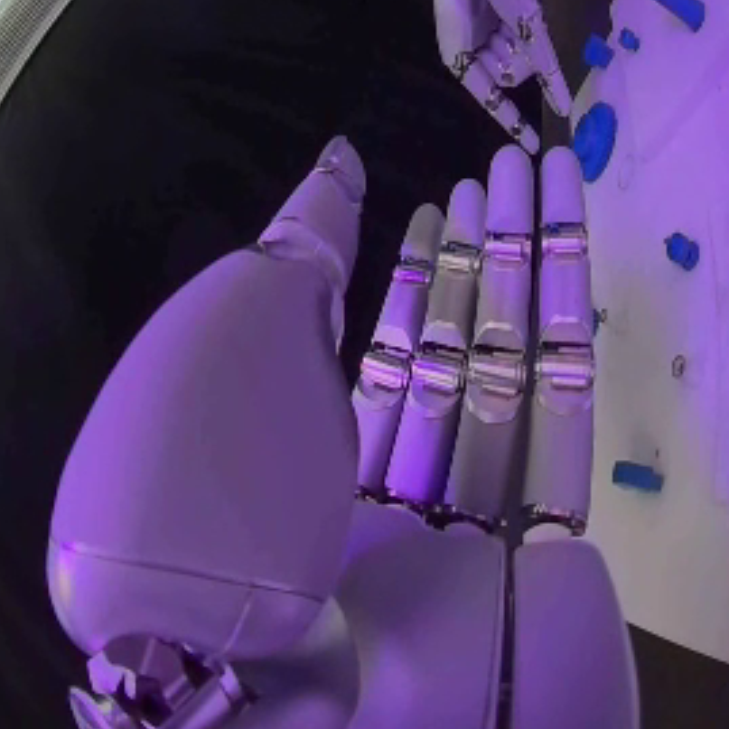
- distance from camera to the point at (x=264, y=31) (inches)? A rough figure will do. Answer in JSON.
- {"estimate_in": 29}
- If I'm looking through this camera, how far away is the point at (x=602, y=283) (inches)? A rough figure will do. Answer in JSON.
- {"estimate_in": 10}
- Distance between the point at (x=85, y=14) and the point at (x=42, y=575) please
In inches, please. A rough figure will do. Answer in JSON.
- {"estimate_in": 56}
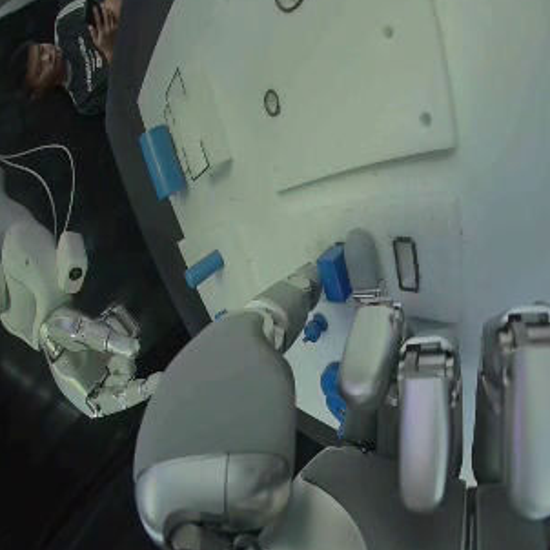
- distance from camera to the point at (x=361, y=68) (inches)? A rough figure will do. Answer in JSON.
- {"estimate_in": 3}
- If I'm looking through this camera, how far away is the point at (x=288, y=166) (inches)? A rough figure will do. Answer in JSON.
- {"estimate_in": 5}
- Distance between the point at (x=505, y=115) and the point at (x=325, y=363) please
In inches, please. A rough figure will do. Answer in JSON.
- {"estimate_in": 8}
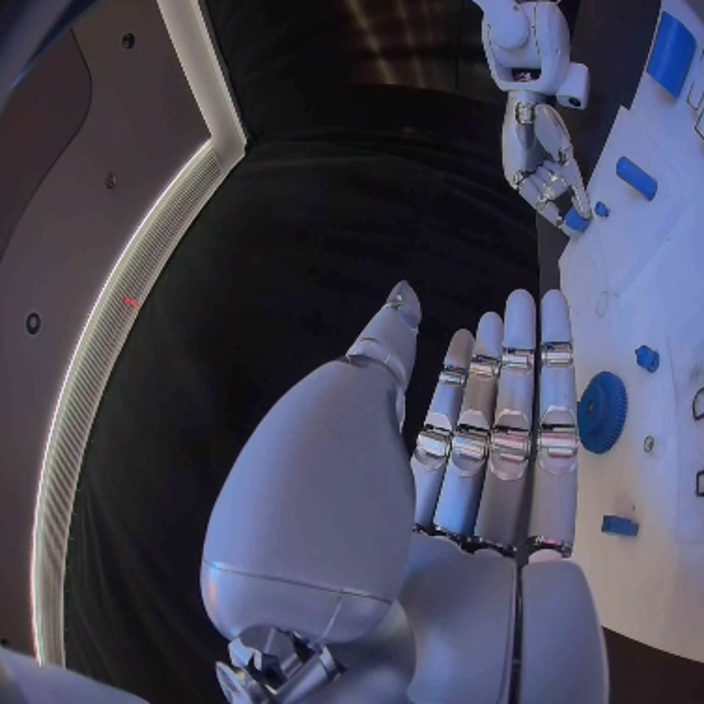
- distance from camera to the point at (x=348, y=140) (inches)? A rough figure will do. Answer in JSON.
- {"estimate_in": 45}
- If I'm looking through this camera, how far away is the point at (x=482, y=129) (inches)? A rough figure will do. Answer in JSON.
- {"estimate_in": 34}
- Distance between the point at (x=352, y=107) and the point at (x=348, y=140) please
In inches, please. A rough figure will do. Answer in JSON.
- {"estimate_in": 6}
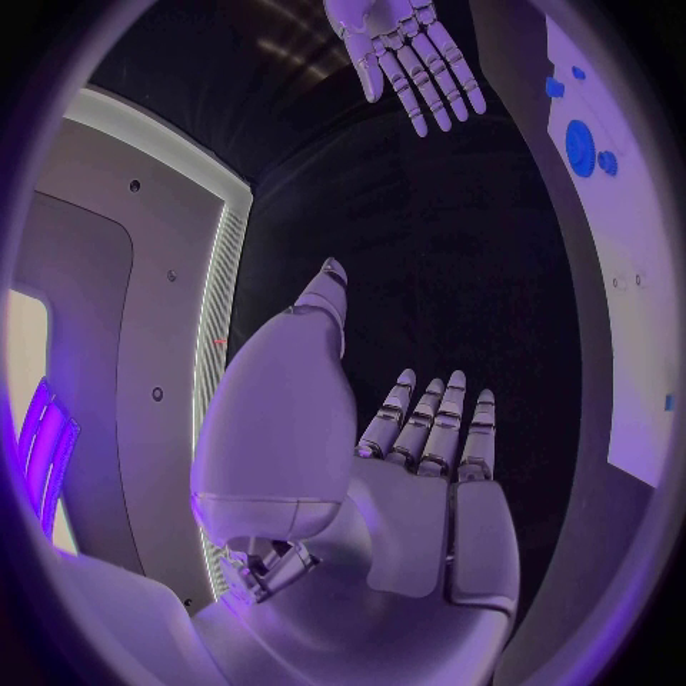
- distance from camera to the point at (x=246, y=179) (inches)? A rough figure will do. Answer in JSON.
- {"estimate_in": 52}
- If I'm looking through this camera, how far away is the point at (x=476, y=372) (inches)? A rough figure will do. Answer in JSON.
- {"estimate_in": 17}
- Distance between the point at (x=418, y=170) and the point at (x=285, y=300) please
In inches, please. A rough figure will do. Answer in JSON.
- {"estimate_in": 29}
